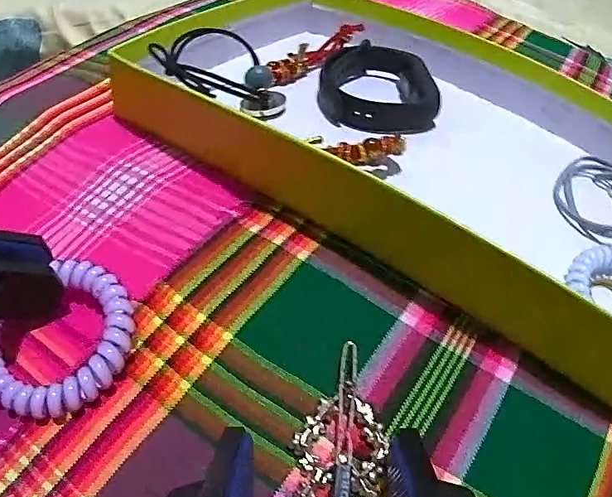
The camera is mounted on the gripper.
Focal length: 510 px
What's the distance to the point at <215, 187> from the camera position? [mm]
192
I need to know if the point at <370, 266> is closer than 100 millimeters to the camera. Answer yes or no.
No
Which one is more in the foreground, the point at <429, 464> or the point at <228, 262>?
point at <429, 464>
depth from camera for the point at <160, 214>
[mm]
179
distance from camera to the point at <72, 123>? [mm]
220
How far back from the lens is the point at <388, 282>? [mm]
164
